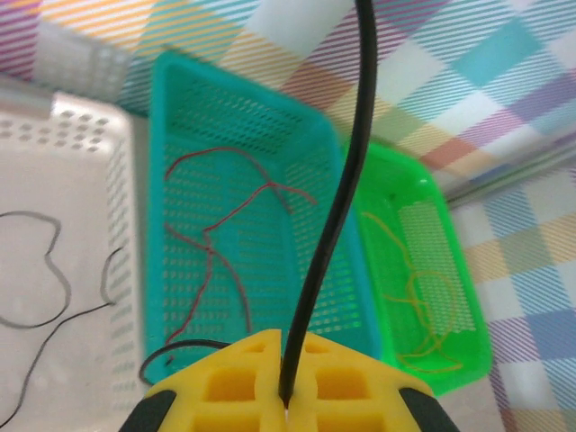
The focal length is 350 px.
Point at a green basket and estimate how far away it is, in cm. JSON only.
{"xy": [399, 191], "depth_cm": 68.8}
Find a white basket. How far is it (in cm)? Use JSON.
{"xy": [67, 161], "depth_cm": 36.9}
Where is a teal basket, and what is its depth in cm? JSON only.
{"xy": [207, 107], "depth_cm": 44.5}
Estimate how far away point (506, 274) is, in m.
0.776
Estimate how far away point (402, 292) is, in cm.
63.0
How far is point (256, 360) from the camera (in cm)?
7.4
